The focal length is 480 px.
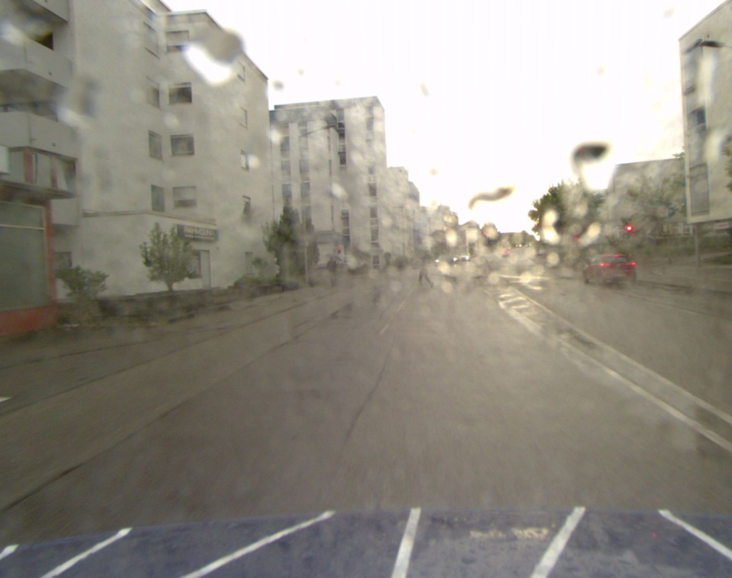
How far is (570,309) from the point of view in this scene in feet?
45.5

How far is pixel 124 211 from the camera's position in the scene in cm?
2318

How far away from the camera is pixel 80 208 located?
2069 centimetres

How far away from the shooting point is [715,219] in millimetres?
27194

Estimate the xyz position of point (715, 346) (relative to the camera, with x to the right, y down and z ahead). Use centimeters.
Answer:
(608, 100, 784)

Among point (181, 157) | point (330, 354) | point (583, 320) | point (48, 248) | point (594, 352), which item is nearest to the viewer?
point (594, 352)

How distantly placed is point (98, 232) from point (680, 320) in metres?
20.8

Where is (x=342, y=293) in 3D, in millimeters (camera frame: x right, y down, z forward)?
(-936, 182, 23081)

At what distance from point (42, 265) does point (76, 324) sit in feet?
5.20

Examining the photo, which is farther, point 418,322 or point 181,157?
point 181,157

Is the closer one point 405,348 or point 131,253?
point 405,348

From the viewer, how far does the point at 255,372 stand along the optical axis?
7657 millimetres

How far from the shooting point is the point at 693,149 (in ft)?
94.6

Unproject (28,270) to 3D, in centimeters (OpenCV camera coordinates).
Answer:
(-778, -48, 1227)

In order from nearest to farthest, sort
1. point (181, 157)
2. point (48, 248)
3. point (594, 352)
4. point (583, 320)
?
point (594, 352), point (583, 320), point (48, 248), point (181, 157)

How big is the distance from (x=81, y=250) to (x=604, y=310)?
64.9ft

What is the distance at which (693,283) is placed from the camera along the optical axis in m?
20.1

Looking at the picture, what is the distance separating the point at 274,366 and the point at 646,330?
296 inches

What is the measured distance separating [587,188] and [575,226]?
4.65 meters

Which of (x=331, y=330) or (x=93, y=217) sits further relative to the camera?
(x=93, y=217)

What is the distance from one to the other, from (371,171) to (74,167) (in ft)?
154

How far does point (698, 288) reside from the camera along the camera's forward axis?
17796 millimetres

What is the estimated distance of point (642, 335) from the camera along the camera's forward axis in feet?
29.7
